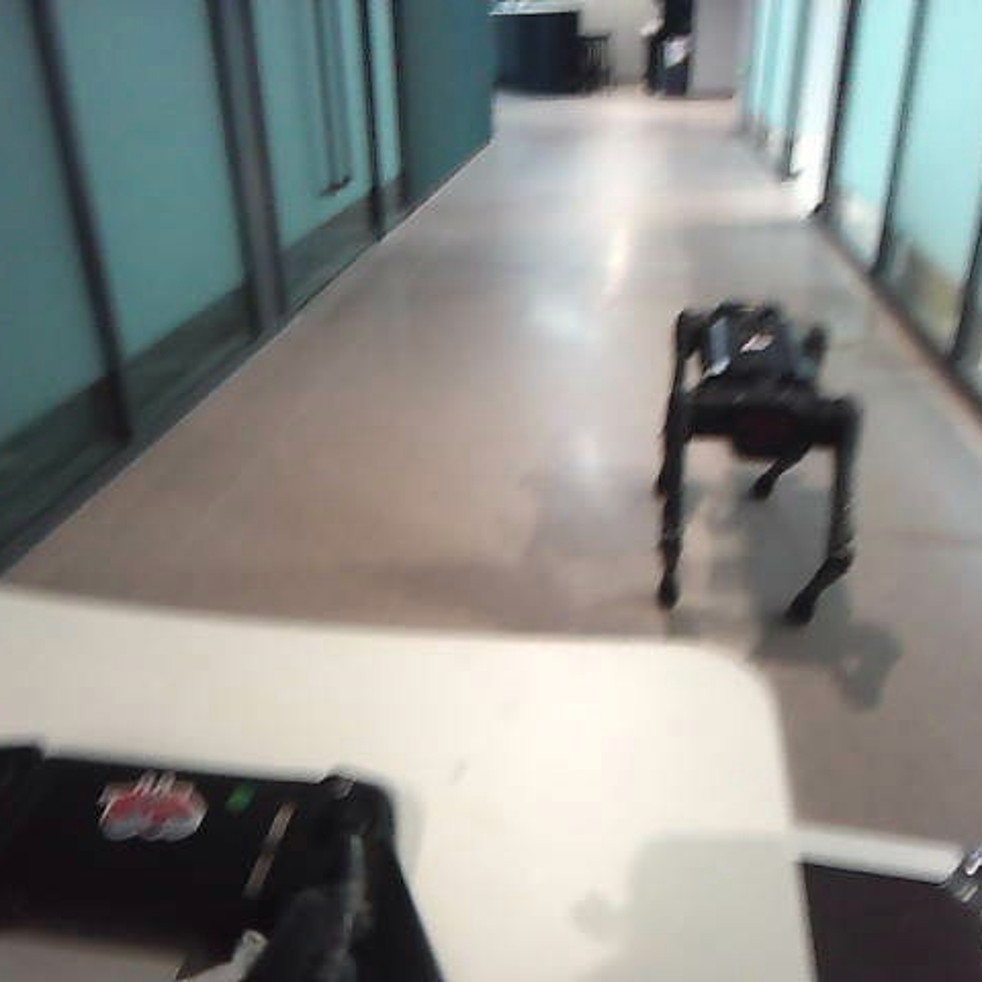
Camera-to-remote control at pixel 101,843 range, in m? 0.402 metres
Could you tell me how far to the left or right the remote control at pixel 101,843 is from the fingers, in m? Left: 0.145 metres
